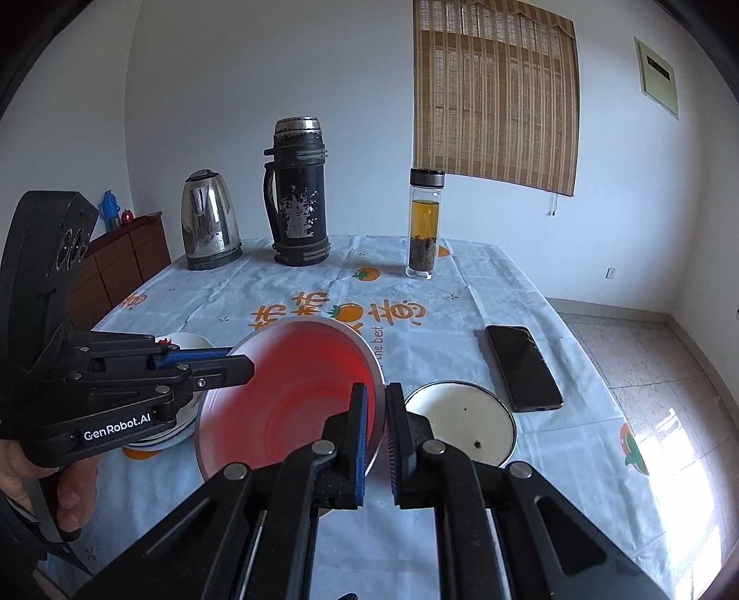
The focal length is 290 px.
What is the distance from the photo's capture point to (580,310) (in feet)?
6.374

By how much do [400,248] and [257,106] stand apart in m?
1.676

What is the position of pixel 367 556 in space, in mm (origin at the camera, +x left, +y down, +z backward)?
(4, 187, -165)

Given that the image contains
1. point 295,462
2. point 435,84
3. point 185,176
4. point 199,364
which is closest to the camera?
point 295,462

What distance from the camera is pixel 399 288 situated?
1.737ft

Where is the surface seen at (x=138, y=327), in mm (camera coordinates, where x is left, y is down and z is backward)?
(455, 18, -413)

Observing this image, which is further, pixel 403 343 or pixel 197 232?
pixel 197 232

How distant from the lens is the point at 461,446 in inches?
10.04

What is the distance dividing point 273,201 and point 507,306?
0.557m

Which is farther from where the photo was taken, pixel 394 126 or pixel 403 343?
pixel 394 126

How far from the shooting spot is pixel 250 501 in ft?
0.209

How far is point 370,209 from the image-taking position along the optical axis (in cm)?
178.7

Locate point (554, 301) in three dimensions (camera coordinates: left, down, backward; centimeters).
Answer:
(-147.1, -13.6, -194.7)

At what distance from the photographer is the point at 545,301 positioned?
497 mm

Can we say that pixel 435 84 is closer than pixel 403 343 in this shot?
No

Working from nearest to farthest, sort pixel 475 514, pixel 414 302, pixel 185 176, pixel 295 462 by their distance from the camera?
1. pixel 475 514
2. pixel 295 462
3. pixel 414 302
4. pixel 185 176

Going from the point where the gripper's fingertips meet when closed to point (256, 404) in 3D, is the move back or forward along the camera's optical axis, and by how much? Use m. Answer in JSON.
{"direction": "forward", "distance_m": 0.034}

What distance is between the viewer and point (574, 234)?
1.657 m

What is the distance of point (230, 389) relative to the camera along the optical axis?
0.156m

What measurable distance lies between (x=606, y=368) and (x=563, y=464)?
184.1 centimetres

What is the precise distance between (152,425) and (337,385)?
0.351ft

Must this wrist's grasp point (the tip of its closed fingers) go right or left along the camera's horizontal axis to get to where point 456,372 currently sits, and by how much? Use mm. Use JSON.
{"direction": "right", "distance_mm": 105}

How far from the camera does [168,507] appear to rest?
0.171 meters

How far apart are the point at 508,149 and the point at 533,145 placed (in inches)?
7.82

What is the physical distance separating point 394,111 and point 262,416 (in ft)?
6.039

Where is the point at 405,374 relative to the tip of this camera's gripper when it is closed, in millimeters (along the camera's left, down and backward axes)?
(-40, 33, -213)

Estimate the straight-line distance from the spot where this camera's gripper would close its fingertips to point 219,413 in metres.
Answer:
0.096
